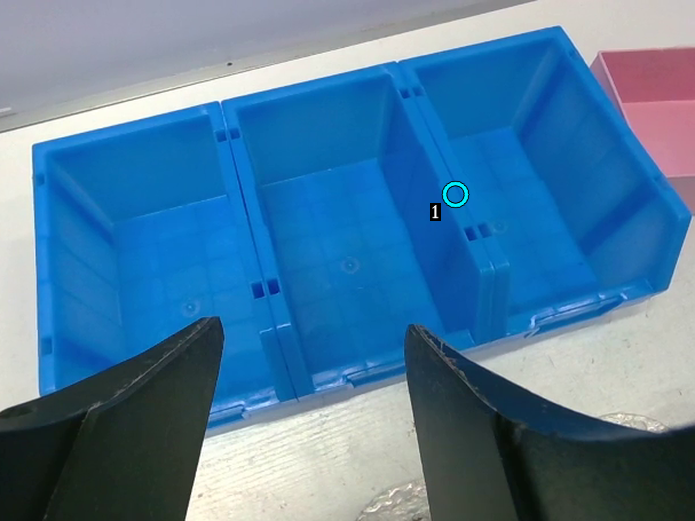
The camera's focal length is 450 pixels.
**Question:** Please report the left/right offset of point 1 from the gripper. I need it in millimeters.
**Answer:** 95 to the right

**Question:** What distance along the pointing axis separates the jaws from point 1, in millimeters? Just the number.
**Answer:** 173

